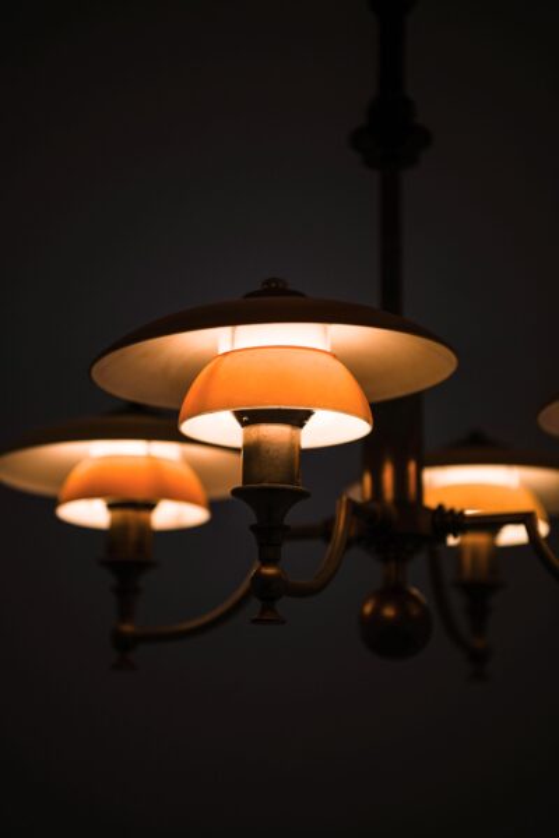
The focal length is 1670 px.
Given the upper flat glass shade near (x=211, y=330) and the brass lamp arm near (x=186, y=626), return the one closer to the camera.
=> the upper flat glass shade
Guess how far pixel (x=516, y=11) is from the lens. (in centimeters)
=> 144.2 centimetres
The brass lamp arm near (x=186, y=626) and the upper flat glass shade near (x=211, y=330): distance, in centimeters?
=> 29.9 centimetres
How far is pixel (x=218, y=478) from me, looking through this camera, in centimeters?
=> 124.3 centimetres
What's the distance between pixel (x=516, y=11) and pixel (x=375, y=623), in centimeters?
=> 61.4 centimetres
